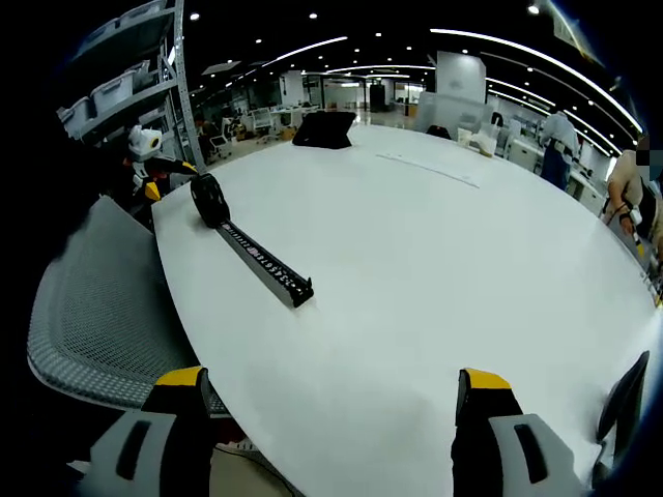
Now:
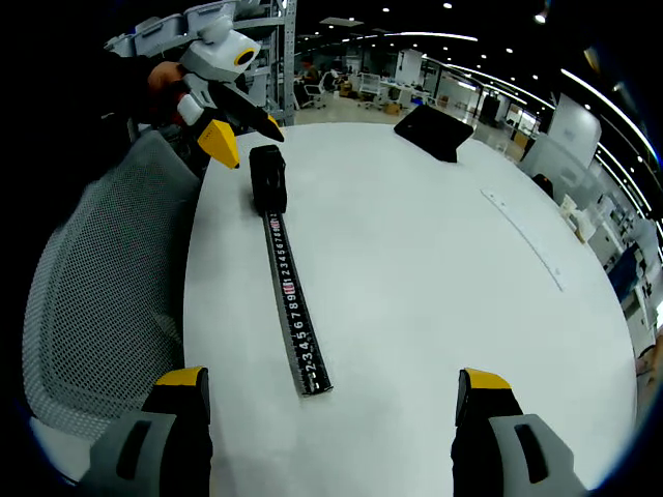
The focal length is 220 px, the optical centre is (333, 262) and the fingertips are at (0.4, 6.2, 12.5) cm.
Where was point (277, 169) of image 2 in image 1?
[216, 188]
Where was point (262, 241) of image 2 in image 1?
[223, 244]
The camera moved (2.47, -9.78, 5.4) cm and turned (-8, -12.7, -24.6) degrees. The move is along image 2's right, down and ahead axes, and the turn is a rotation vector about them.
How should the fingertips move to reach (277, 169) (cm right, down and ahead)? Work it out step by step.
Match in image 1: (216, 188)
Lens distortion: too large to triangulate
Estimated depth ~ 26.2 cm
Right of the camera ~ -7.3 cm
Down from the camera ~ -12.1 cm
Offset = (right, down, depth) - fingertips = (-7.3, -12.1, 26.2) - (0.4, 6.2, 12.5) = (-7.7, -18.3, 13.7) cm
Between the fingers? no
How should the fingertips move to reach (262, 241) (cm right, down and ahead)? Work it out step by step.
Match in image 1: (223, 244)
Lens distortion: too large to triangulate
Estimated depth ~ 25.9 cm
Right of the camera ~ -8.7 cm
Down from the camera ~ -2.5 cm
Offset = (right, down, depth) - fingertips = (-8.7, -2.5, 25.9) - (0.4, 6.2, 12.5) = (-9.1, -8.7, 13.4) cm
Between the fingers? no
